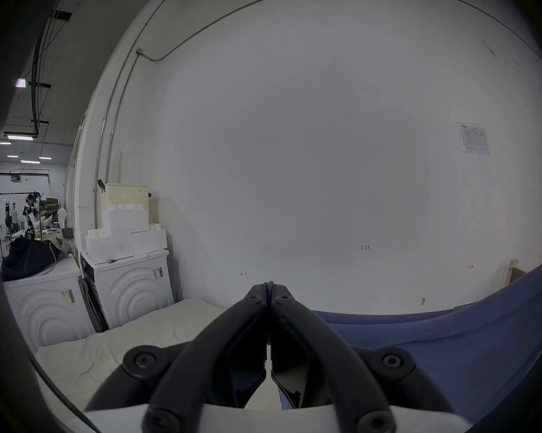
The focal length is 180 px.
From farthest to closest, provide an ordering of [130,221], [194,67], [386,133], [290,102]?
[194,67] → [130,221] → [290,102] → [386,133]

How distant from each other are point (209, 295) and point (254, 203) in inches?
28.99

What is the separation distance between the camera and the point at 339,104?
0.724m

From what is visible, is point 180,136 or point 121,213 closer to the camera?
point 121,213

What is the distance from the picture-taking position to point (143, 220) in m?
1.018

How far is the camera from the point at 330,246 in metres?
0.797

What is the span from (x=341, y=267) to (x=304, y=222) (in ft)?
0.917

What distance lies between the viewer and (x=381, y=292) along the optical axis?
697 millimetres

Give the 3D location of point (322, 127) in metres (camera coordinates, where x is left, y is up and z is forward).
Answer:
(-0.252, 0.427, 0.772)

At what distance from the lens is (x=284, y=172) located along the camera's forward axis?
2.855 feet

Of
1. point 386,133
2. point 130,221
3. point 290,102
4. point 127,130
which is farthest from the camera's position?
point 127,130

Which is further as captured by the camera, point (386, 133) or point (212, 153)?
point (212, 153)

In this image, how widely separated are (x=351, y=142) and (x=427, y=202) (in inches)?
17.66

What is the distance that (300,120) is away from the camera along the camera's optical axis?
813mm

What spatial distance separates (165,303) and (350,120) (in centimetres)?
161.7

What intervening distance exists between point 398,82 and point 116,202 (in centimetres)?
183.8

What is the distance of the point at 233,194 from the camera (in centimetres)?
100.1

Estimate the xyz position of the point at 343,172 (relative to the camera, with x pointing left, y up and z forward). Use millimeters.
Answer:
(-328, 197, 755)

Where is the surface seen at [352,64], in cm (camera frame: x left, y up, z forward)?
(-44.2, 80.5, 65.8)

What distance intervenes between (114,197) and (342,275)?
58.04 inches

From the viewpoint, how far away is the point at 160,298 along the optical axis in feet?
3.397

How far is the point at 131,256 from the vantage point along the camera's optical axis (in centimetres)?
90.9

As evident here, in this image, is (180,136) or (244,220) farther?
(180,136)
